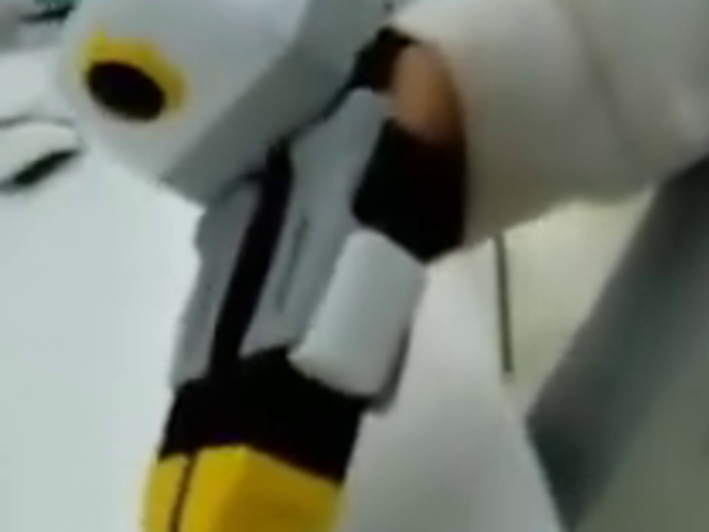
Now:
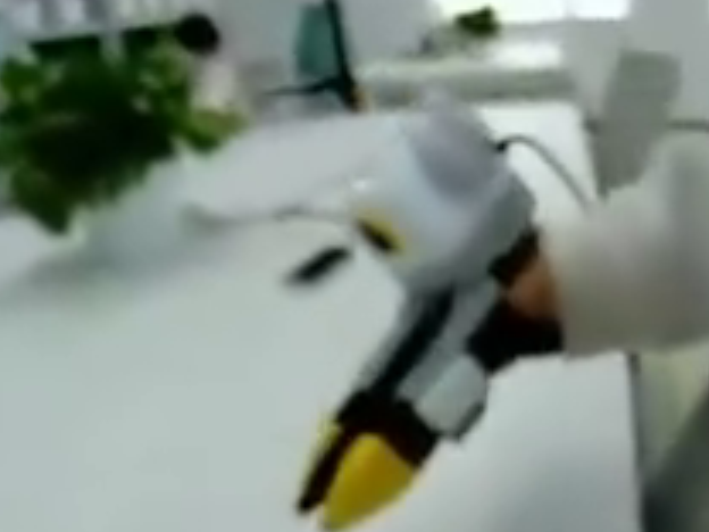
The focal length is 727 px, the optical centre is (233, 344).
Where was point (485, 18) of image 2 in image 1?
out of view
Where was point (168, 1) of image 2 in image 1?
out of view
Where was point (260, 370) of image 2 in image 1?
out of view
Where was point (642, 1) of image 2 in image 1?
out of view
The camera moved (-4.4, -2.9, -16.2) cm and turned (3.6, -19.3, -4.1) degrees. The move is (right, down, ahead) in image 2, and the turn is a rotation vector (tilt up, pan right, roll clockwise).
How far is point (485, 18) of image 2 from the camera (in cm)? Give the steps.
In image 1: out of view, so can't triangulate
Depth by eye ≈ 371.7 cm
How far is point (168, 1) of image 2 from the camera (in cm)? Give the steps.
In image 1: out of view, so can't triangulate
Depth by eye ≈ 401.8 cm
